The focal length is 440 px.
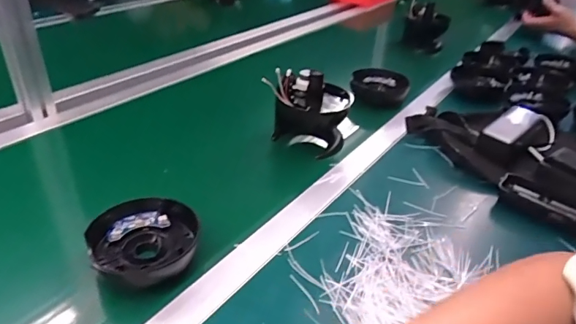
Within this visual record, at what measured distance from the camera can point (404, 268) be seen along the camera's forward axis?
1.584 ft

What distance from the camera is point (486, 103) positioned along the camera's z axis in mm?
824

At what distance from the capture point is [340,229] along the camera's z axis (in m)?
0.530

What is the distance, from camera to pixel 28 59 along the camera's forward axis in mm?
677

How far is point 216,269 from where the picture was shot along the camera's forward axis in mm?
479

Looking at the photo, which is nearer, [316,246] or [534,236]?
[316,246]

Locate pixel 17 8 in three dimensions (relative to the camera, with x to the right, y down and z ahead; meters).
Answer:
(-0.396, -0.225, 0.638)

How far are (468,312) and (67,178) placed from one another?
793 millimetres

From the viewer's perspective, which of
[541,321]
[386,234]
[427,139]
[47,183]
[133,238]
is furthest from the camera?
[47,183]

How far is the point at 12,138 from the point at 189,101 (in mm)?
378

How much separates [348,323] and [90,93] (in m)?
0.694

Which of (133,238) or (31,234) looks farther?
(31,234)

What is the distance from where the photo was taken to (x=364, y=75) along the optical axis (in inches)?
34.75

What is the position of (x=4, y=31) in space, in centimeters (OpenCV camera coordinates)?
(-42.5, -19.6, 65.1)

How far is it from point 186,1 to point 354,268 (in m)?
1.484

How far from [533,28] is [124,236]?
130.5 centimetres

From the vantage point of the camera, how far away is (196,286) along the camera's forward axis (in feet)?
1.496

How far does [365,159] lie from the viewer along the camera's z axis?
0.694 metres

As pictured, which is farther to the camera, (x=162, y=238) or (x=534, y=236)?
(x=534, y=236)

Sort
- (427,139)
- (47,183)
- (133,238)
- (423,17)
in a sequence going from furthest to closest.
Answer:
(423,17) → (47,183) → (427,139) → (133,238)

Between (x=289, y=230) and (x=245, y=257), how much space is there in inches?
2.52

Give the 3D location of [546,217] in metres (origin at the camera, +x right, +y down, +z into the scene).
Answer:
(0.336, 0.072, 0.566)

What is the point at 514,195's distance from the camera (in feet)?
1.945
